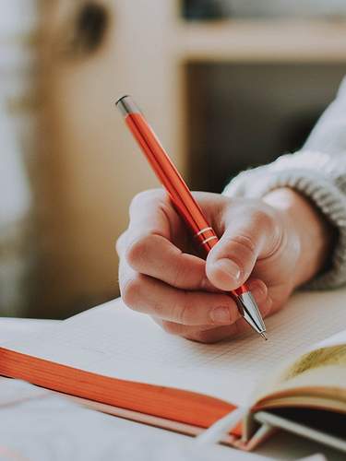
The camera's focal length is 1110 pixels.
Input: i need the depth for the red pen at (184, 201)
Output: It's about 51.3 cm away.
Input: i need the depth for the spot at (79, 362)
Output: It's about 46.6 cm away.
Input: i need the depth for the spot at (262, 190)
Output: It's about 63.4 cm away.
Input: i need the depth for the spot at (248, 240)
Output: It's about 48.8 cm away.
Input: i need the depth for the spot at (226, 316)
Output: It's about 48.2 cm away.
